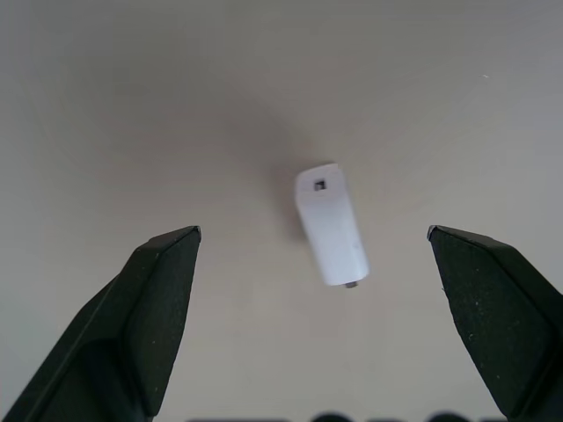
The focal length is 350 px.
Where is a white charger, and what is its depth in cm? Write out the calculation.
Location: (321, 193)
Edge pixels: (314, 168), (347, 286)
Size in the image = sqrt((347 - 314)**2 + (286 - 168)**2) = 123 px
Actual size ~ 5.3 cm
Depth = focal length * actual size / size in the image = 350 * 5.3 / 123 = 15.1 cm
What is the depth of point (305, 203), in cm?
14.2
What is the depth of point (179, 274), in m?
0.086
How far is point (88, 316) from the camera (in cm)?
6.1
